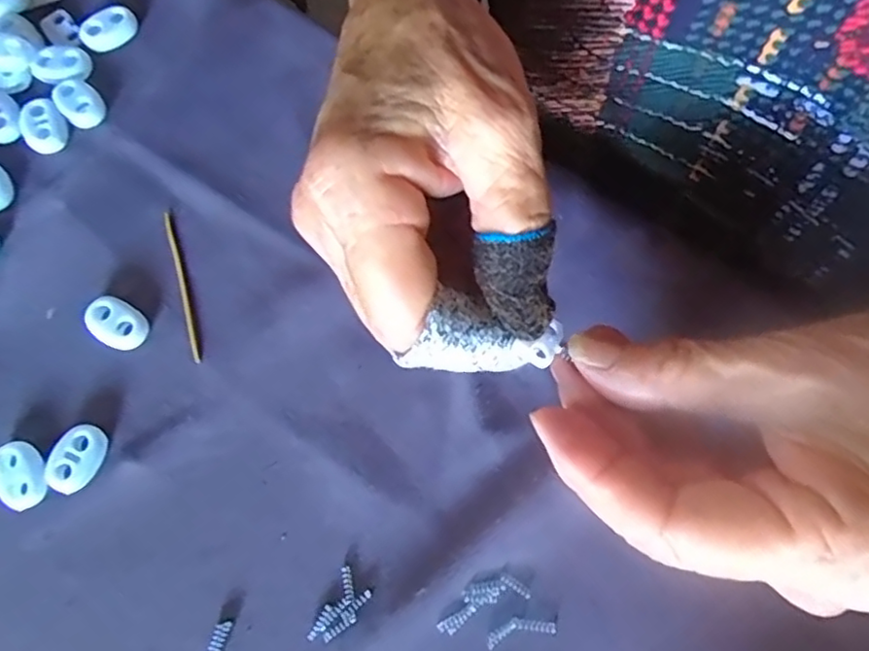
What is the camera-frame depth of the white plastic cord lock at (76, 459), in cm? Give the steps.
Opposite edges: (96, 426), (56, 491)
Actual size across the view ≈ 2.6 cm
Size in the image = √((96 − 56)² + (491 − 426)²) = 76 px
Focal length ≈ 630 px
Depth = focal length × actual size ÷ size in the image = 630 × 2.6 ÷ 76 = 21.6 cm
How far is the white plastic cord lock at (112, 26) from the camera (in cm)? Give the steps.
Opposite edges: (84, 44), (134, 14)
Actual size across the view ≈ 2.3 cm
Size in the image = √((134 − 84)² + (44 − 14)²) = 58 px
Depth = focal length × actual size ÷ size in the image = 630 × 2.3 ÷ 58 = 25.0 cm
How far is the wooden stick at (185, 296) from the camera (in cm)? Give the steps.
Opposite edges: (168, 210), (199, 363)
Actual size across the view ≈ 5.6 cm
Size in the image = √((199 − 168)² + (363 − 210)²) = 156 px
Depth = focal length × actual size ÷ size in the image = 630 × 5.6 ÷ 156 = 22.6 cm
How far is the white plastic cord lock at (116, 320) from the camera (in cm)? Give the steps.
Opposite edges: (87, 306), (145, 340)
Actual size across the view ≈ 2.4 cm
Size in the image = √((145 − 87)² + (340 − 306)²) = 67 px
Depth = focal length × actual size ÷ size in the image = 630 × 2.4 ÷ 67 = 22.6 cm
